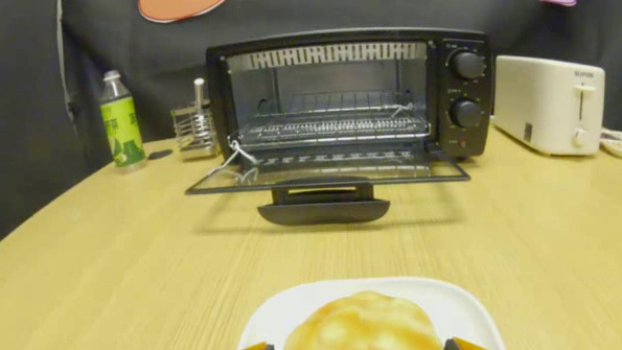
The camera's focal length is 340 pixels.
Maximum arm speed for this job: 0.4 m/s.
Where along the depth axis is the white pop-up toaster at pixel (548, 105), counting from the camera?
It's roughly 0.385 meters from the lens.

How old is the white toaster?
The photo can't show how old it is.

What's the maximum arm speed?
0.4 m/s

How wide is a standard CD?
About 12 cm

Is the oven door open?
Yes, it's open.

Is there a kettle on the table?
No, there's no kettle in view.

